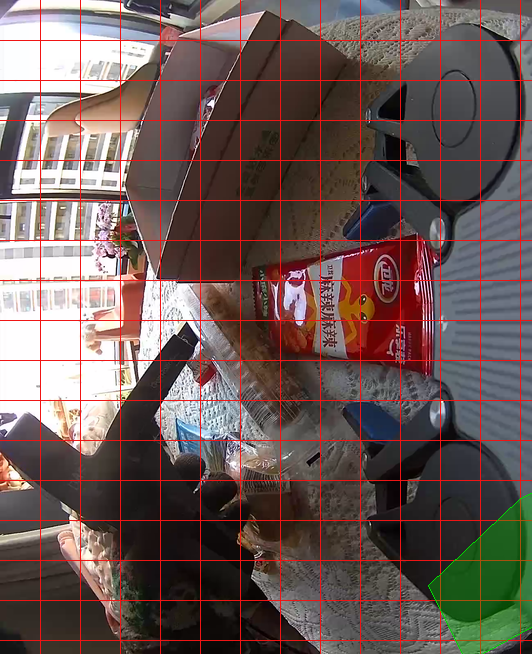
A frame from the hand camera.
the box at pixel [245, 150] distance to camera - 16.8 cm
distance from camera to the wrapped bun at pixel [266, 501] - 19.1 cm
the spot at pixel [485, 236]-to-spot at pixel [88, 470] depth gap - 8.8 cm
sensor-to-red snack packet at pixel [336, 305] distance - 16.1 cm
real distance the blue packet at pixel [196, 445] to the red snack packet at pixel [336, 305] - 22.7 cm
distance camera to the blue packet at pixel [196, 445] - 29.8 cm
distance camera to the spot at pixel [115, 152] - 170.1 cm
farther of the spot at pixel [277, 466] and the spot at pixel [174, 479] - The spot at pixel [277, 466]
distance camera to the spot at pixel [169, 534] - 13.9 cm
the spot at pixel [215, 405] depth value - 29.4 cm
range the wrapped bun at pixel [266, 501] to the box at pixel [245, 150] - 23.7 cm
